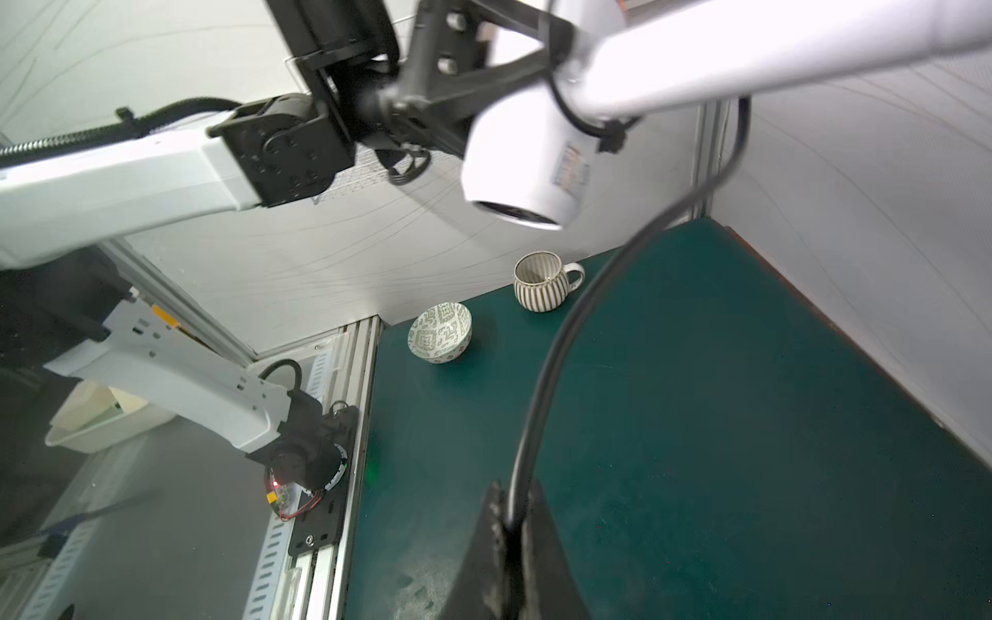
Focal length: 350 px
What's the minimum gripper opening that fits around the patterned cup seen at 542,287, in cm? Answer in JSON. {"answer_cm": 11.2}
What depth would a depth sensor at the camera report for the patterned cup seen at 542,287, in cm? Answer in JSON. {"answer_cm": 62.1}
